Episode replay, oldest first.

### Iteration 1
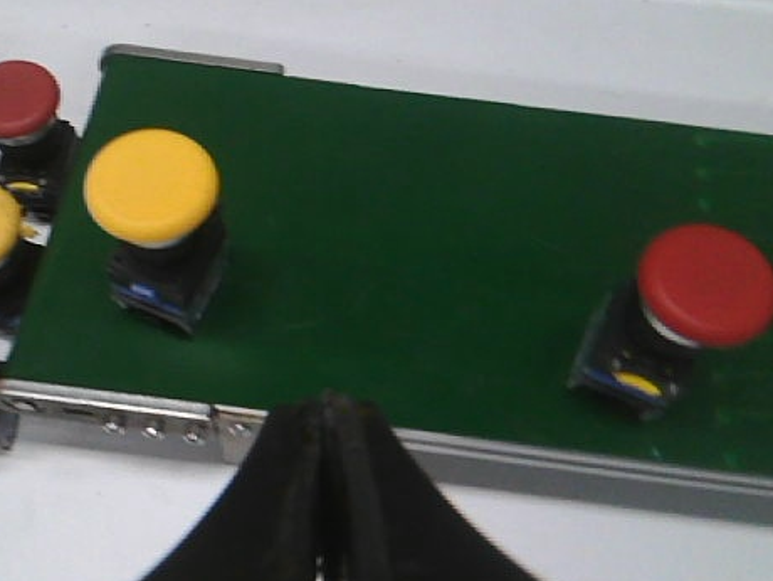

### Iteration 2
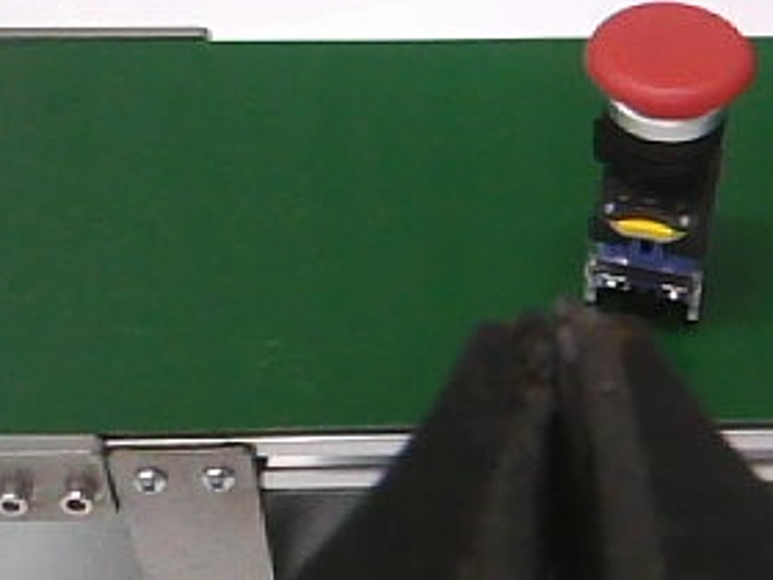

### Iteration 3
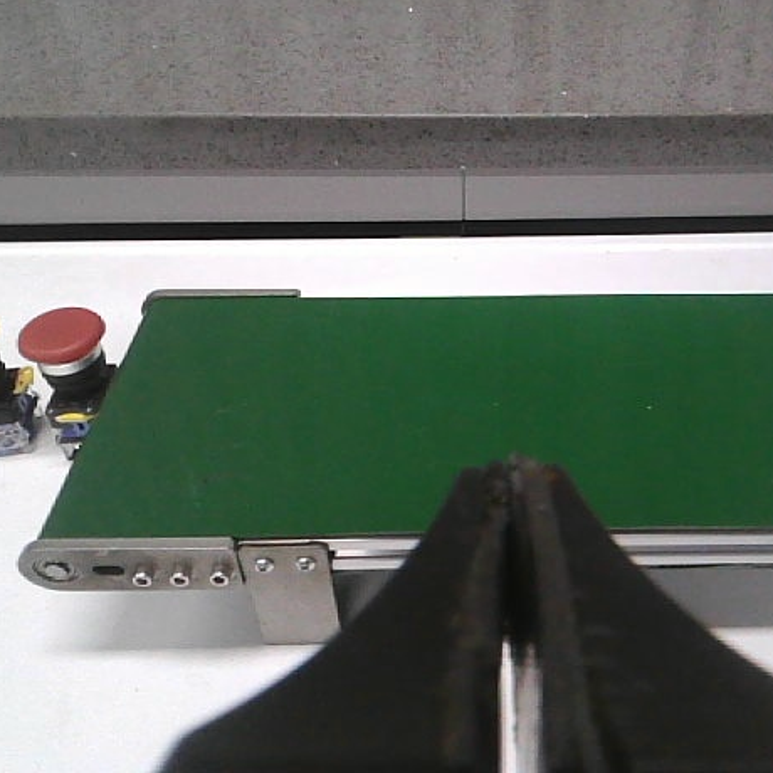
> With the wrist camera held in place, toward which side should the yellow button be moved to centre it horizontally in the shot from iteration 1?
Right.
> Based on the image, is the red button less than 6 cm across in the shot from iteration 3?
Yes.
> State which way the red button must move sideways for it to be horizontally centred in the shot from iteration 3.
Right.
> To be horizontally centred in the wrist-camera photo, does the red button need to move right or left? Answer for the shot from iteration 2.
Left.
